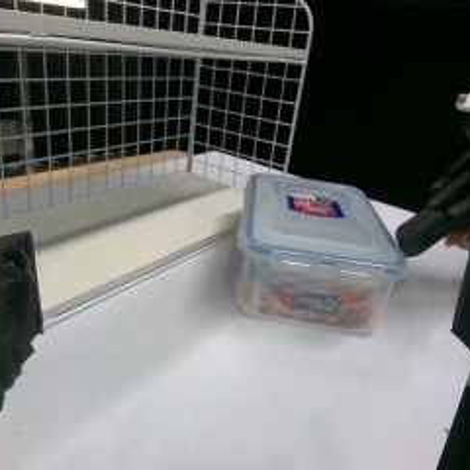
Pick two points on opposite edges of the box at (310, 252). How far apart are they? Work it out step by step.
Real span ≈ 12.1 cm
Edge pixels: (238, 239), (402, 270)
Span in pixels = sqrt((402 - 238)^2 + (270 - 239)^2) = 167 px
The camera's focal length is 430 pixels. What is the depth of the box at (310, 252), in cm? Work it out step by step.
Depth = focal length * real span / span in pixels = 430 * 12.1 / 167 = 31.2 cm
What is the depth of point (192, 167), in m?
0.694
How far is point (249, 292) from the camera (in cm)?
33.2
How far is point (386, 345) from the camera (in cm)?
33.0
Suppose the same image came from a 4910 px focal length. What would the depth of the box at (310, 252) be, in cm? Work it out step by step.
Depth = focal length * real span / span in pixels = 4910 * 12.1 / 167 = 355.8 cm
